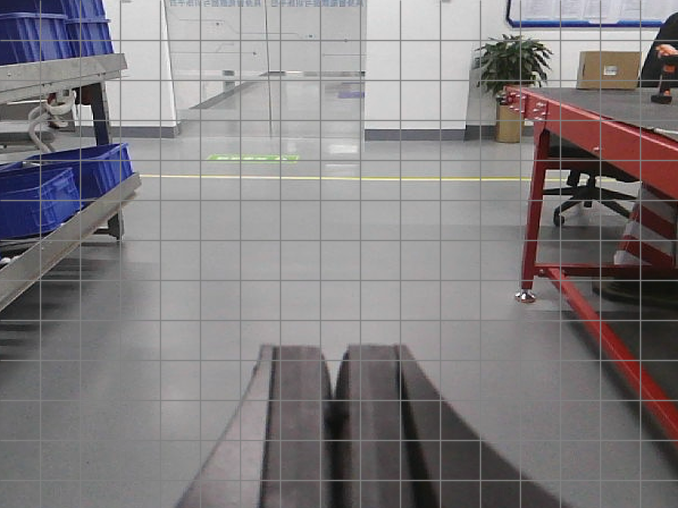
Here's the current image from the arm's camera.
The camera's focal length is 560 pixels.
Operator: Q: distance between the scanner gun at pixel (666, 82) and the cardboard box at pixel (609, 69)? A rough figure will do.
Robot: 0.5 m
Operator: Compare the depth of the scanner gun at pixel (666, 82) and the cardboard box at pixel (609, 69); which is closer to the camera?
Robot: the scanner gun
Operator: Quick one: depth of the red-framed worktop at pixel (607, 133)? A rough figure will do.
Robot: 1.5 m
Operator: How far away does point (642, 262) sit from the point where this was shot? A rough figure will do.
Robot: 2.2 m
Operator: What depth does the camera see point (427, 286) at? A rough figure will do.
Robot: 2.3 m
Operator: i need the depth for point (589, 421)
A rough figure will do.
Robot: 1.5 m
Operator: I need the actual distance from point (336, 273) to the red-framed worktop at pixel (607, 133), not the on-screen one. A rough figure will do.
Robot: 1.3 m
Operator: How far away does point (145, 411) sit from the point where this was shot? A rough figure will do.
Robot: 1.6 m
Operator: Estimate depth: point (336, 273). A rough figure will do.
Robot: 2.4 m
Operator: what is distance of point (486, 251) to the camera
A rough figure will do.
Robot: 2.7 m
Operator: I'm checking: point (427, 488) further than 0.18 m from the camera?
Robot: no
